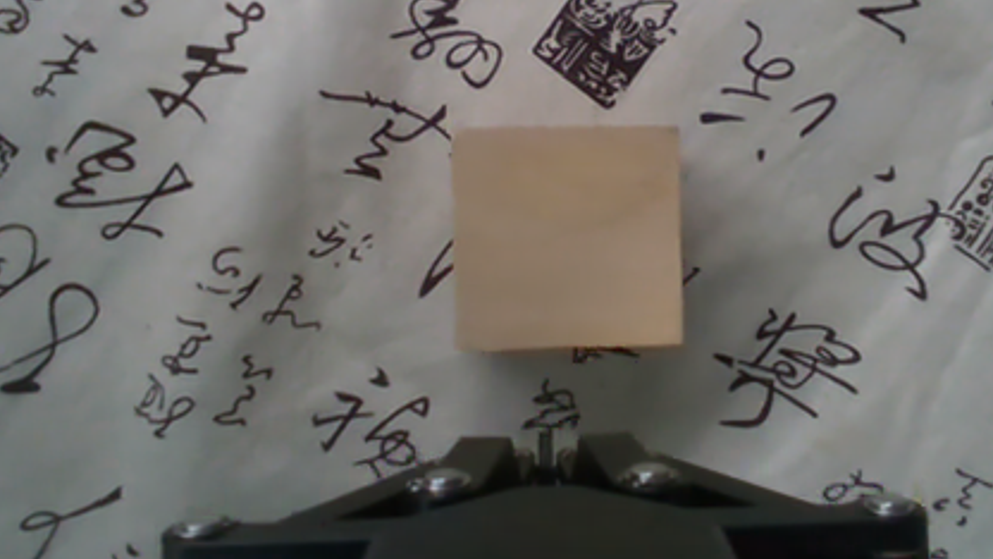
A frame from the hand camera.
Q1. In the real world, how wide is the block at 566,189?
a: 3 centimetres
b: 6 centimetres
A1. b

